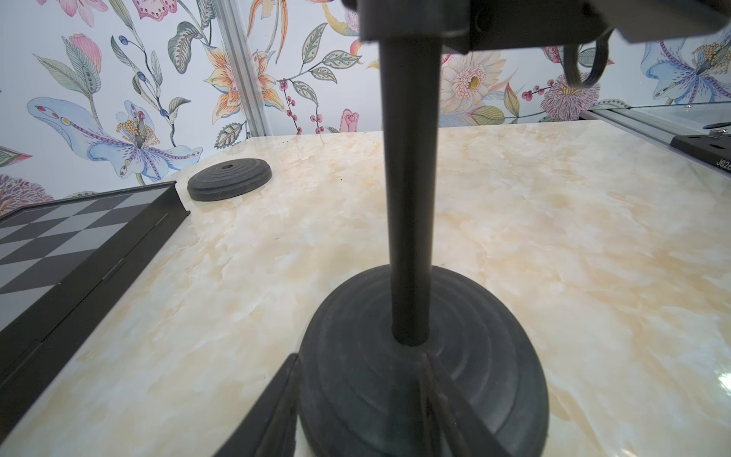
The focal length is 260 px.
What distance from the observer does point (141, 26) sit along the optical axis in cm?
42.7

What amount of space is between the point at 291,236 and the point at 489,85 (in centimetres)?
49.7

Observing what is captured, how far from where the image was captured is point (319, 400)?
0.327ft

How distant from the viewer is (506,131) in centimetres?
42.7

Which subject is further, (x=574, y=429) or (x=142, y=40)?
(x=142, y=40)

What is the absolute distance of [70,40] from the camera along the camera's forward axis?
34.6 cm

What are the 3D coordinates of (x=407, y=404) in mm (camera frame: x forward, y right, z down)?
(94, 17, 62)

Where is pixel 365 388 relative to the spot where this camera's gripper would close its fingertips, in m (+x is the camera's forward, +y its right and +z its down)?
(0.005, 0.001, 0.010)

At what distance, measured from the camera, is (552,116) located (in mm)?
506

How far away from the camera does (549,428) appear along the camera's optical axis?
10.2 cm

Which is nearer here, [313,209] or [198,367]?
[198,367]

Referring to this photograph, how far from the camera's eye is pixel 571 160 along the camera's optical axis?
0.308m

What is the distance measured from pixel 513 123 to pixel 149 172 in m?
0.695

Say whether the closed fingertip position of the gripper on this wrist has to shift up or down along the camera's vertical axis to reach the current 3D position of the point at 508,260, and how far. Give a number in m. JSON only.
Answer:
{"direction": "up", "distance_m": 0.025}

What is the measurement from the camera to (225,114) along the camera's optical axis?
1.959 ft

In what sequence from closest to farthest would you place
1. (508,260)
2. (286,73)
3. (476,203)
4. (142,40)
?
(508,260) < (476,203) < (142,40) < (286,73)

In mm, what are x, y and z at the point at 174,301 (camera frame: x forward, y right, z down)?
(186, -136, 53)

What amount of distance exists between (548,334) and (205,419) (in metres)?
0.173

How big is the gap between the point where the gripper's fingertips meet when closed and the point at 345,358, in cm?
1.8

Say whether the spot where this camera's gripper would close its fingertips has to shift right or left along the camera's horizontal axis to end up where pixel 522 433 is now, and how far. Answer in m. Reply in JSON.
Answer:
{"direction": "right", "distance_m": 0.056}

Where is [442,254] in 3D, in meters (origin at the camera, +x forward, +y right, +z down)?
(0.196, 0.062, 0.023)

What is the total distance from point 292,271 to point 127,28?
50.2 cm

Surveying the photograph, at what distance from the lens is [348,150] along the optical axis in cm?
44.4

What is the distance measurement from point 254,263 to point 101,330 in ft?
0.328

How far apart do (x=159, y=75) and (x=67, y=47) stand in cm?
12.1

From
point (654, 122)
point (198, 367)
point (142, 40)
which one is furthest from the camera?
point (142, 40)
